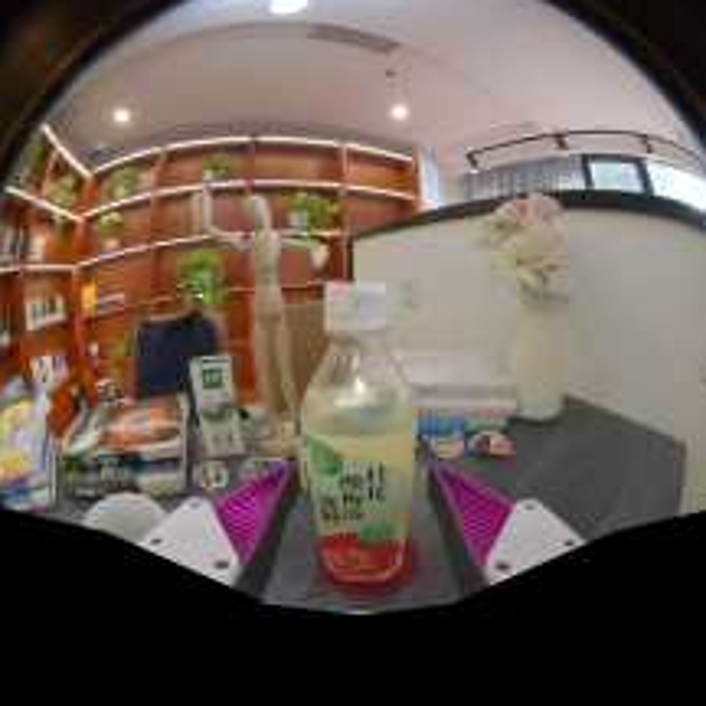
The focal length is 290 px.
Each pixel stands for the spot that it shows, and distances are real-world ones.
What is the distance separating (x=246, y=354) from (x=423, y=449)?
2.148 metres

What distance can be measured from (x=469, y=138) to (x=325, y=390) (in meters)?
3.107

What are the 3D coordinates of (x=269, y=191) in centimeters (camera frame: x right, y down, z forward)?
(-71.1, -136.2, 205.6)

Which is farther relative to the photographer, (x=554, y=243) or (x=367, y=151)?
(x=367, y=151)

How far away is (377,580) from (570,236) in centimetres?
63.0

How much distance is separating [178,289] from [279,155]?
1.451 metres

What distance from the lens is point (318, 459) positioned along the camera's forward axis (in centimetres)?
12.7

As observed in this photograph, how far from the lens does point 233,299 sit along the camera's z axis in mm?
2166

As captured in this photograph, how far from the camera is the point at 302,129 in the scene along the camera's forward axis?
1.895 meters

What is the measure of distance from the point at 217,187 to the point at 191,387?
1842 mm

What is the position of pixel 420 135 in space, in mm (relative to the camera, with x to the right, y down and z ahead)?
(632, -2120, 2111)

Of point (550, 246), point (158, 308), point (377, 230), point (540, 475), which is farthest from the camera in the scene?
point (158, 308)

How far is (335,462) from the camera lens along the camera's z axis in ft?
0.403

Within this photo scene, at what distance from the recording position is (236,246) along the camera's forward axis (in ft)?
0.997

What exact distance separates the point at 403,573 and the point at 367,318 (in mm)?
200

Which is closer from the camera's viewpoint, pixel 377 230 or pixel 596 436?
pixel 596 436

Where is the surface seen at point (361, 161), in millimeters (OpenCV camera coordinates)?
(65, -1862, 2326)

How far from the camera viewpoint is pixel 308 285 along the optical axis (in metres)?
2.357

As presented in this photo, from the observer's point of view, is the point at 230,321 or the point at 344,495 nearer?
the point at 344,495

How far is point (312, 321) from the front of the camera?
102.1cm

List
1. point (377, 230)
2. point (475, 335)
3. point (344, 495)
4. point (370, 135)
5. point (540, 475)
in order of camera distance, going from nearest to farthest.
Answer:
1. point (344, 495)
2. point (540, 475)
3. point (475, 335)
4. point (377, 230)
5. point (370, 135)

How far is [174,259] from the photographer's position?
6.228 feet

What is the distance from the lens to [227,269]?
2.097 m
